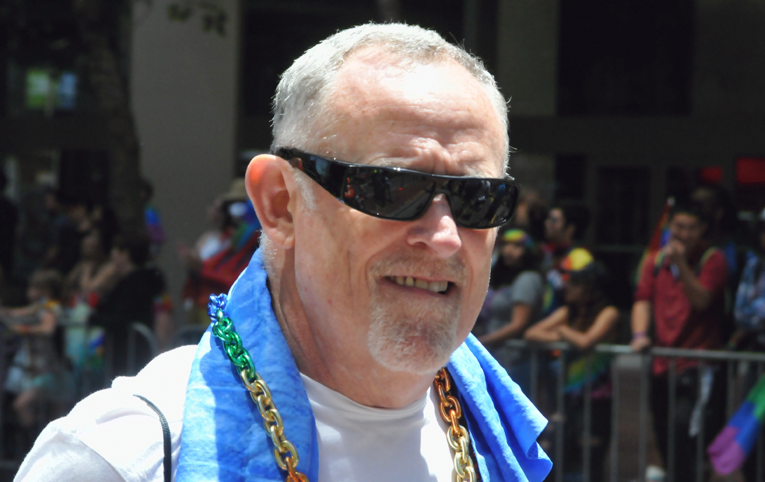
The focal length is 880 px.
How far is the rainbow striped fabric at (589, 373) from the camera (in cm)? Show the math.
Endpoints: (565, 391), (610, 355)
Actual size ≈ 34.7 cm
Size in pixels = √((610 − 565)² + (391 − 355)²) = 58 px
Depth = focal length × actual size / size in pixels = 880 × 34.7 / 58 = 526.5 cm
